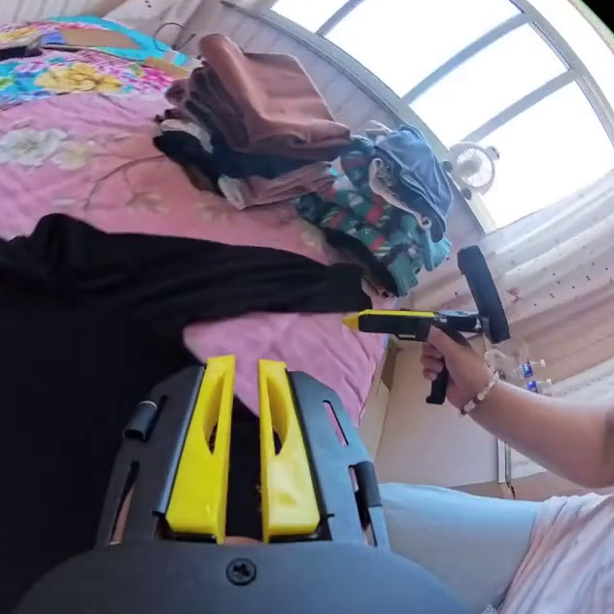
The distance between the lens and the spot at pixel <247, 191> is 47.5 cm.
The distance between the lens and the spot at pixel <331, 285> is 53.0 cm.
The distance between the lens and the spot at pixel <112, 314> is 22.7 cm.
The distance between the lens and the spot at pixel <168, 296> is 28.4 cm.
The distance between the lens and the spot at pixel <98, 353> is 20.1 cm.
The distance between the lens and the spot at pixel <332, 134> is 46.6 cm.
